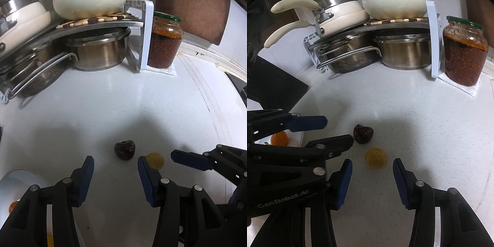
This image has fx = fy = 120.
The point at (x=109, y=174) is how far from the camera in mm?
151
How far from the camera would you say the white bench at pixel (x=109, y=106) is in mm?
207
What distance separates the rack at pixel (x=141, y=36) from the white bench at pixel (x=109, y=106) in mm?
147
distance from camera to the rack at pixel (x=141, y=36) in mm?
167
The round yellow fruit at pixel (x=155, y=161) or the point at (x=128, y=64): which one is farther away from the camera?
point at (x=128, y=64)
